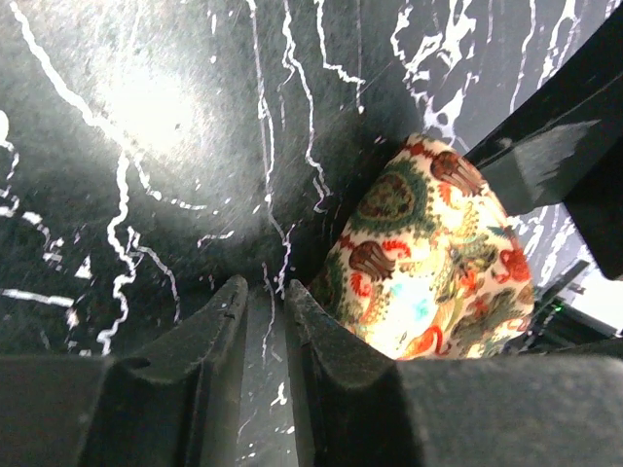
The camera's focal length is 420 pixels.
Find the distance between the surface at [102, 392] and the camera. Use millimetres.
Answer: 37
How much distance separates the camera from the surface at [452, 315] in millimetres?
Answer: 147
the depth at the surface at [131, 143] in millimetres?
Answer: 102
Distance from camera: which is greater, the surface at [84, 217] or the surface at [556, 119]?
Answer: surface at [556, 119]
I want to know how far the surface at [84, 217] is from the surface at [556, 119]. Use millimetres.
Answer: 145
